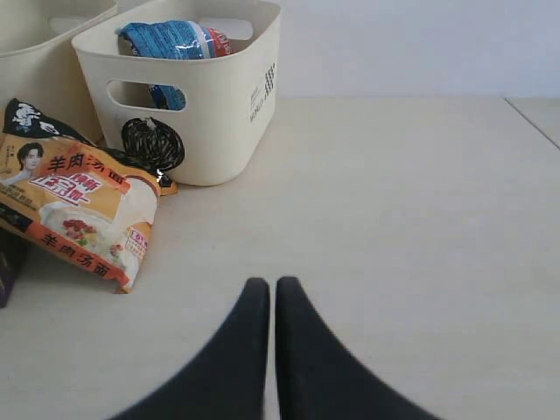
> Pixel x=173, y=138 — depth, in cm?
42.8
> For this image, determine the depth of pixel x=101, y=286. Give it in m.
0.355
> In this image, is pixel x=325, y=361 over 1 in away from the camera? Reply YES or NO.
YES
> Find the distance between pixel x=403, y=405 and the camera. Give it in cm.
6.3
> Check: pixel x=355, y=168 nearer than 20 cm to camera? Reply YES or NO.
NO
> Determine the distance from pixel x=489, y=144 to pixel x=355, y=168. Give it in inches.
7.2
